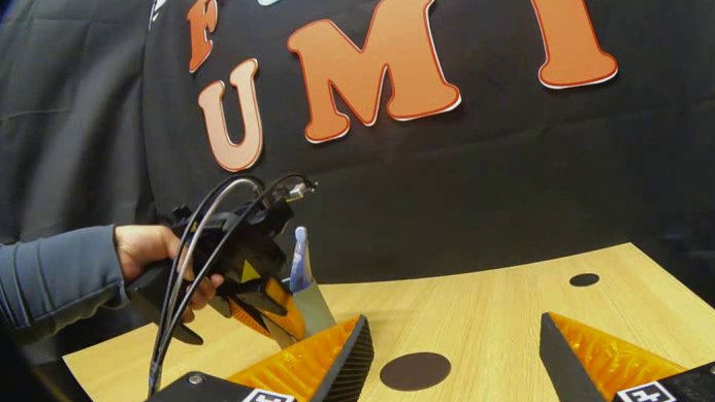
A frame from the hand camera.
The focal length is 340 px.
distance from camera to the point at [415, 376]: 336 mm.
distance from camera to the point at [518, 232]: 580 mm.
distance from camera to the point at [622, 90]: 418 mm.
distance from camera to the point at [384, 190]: 687 mm.
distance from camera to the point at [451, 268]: 661 mm.
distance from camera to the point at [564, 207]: 527 mm.
